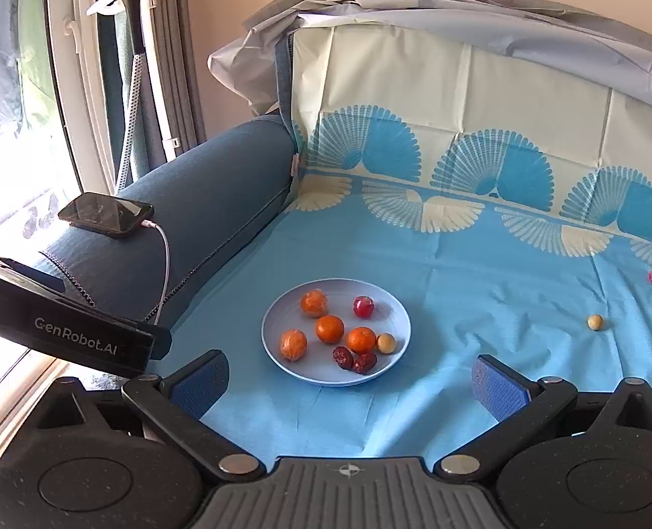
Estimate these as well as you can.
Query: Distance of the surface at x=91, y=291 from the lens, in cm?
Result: It's 40.0 cm away.
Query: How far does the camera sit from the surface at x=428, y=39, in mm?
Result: Around 659 mm.
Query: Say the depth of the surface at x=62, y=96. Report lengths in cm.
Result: 89.0 cm, roughly.
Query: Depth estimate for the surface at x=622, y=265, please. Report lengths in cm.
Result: Its depth is about 56.6 cm.
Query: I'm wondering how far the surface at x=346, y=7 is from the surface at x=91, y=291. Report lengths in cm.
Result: I'd say 74.8 cm.
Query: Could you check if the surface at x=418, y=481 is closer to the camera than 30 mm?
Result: no
